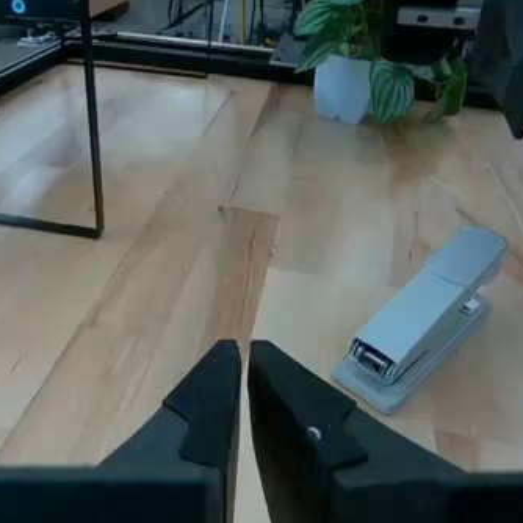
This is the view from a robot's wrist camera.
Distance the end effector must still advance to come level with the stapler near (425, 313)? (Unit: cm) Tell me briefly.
Around 13.2 cm to go.
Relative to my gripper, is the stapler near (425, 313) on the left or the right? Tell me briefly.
It's right for the stapler near (425, 313).
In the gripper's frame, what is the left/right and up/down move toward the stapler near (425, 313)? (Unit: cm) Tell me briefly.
It's 10.2 cm to the right and 4.9 cm down.
